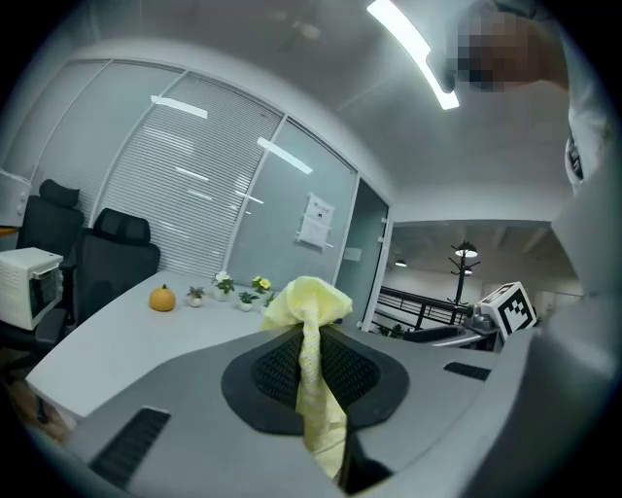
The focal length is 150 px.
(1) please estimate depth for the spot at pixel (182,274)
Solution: 82.7 cm
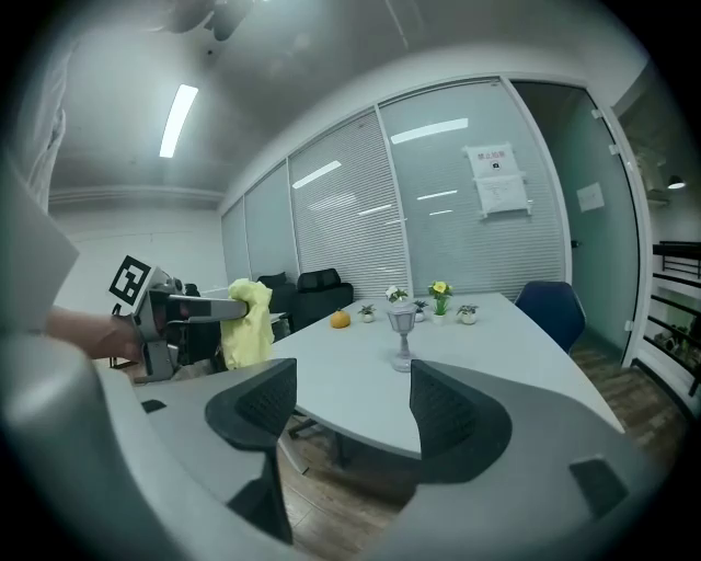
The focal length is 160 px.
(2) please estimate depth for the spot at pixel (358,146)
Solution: 119.9 cm
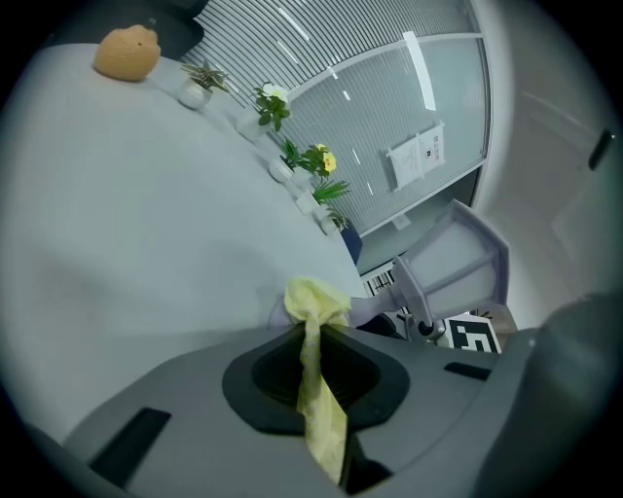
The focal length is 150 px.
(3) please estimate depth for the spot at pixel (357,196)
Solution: 98.1 cm
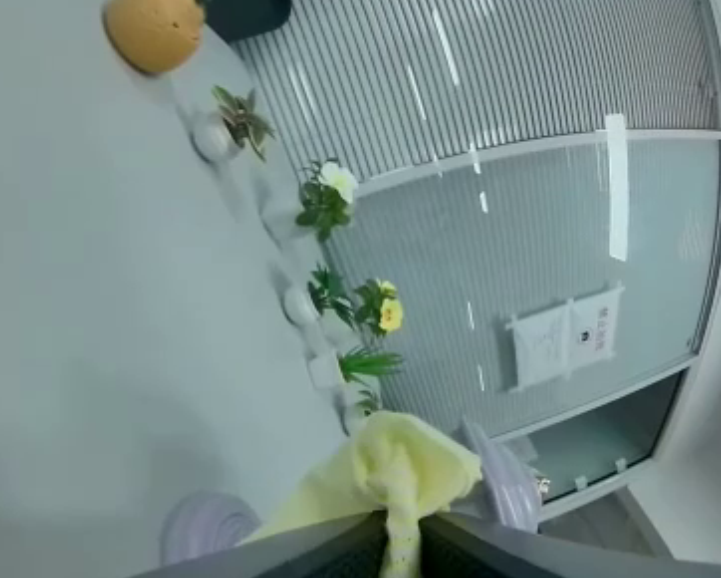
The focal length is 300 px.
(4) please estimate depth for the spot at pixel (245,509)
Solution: 15.0 cm
